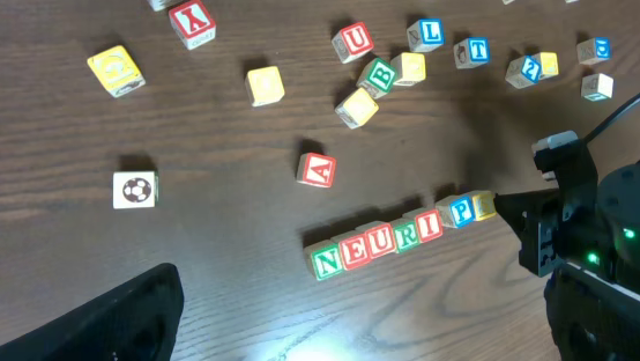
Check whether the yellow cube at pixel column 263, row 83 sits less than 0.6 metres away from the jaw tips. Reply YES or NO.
YES
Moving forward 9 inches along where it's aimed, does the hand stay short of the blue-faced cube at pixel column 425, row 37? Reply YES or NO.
YES
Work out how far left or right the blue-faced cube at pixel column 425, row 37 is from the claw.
For the blue-faced cube at pixel column 425, row 37: 75 millimetres right.
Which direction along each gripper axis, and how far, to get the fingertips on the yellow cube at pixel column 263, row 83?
In the end effector's own frame, reaching the yellow cube at pixel column 263, row 83 takes a move of 94 millimetres left, 28 millimetres down and 286 millimetres forward.
